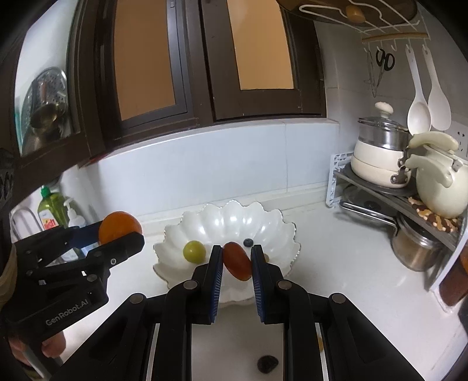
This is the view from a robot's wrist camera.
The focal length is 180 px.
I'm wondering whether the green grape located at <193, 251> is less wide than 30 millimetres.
no
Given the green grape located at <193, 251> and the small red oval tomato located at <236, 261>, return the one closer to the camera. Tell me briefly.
It's the small red oval tomato.
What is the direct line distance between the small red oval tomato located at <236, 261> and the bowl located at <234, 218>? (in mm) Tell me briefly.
333 millimetres
